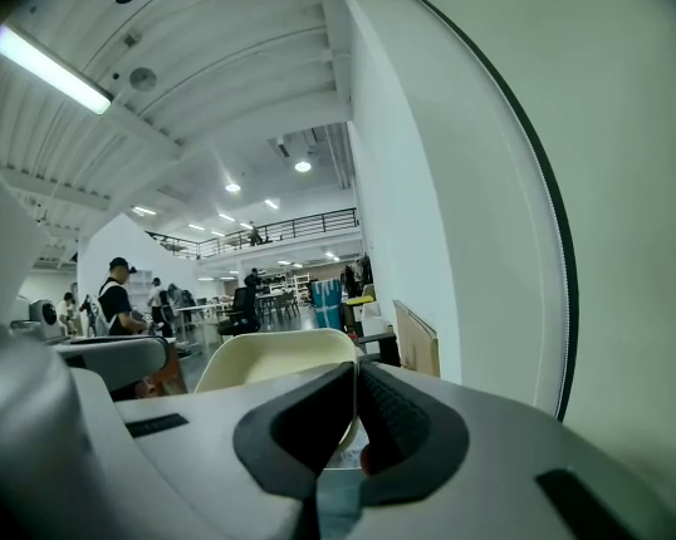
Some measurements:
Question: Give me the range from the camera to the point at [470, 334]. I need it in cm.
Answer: 22.4 cm

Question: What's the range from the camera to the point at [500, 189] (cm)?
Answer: 22.1 cm

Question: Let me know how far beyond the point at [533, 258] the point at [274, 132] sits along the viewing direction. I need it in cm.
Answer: 134.5 cm

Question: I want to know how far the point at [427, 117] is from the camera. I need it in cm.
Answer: 24.0 cm

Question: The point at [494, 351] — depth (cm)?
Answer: 21.9 cm

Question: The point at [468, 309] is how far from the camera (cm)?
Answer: 22.5 cm

